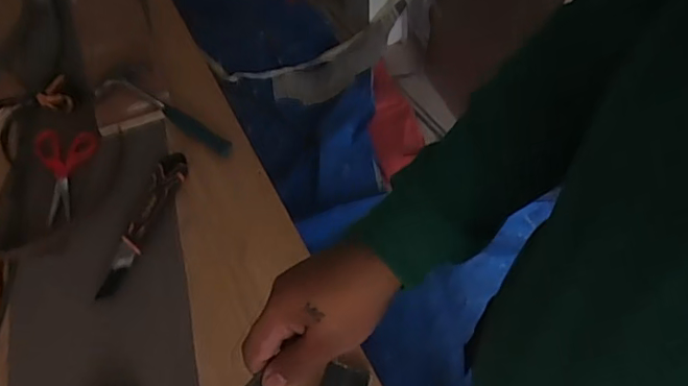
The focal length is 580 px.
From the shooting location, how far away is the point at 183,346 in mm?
812

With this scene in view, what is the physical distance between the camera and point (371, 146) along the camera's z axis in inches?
62.41

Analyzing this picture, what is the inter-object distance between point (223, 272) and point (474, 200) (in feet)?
1.65

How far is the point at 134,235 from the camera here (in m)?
0.86

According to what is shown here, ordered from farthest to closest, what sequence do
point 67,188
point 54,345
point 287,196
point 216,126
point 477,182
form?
point 287,196, point 216,126, point 67,188, point 54,345, point 477,182

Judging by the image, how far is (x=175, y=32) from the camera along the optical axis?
1115mm

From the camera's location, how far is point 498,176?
0.42 m

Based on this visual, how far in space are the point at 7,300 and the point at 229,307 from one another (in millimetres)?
300

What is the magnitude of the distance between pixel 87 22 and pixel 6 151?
12.17 inches

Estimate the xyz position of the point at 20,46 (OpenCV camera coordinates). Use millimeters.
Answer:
(-563, -257, 1053)

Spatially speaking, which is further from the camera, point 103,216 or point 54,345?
point 103,216

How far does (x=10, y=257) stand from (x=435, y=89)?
4.156 ft

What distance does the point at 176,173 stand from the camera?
0.91 m

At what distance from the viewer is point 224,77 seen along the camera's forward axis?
1.83 metres

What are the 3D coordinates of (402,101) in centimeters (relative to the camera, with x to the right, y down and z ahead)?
(17.1, -26.7, 169.0)

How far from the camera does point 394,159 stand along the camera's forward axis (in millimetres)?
1469

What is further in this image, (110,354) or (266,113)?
(266,113)

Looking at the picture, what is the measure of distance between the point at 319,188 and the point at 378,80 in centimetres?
41.4

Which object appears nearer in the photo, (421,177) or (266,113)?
(421,177)

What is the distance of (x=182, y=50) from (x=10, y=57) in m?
0.29

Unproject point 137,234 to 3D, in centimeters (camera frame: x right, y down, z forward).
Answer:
(-29.5, 5.9, 86.1)

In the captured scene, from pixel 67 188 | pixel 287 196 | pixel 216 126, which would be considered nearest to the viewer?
pixel 67 188

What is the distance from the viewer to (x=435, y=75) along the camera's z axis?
176.2 centimetres
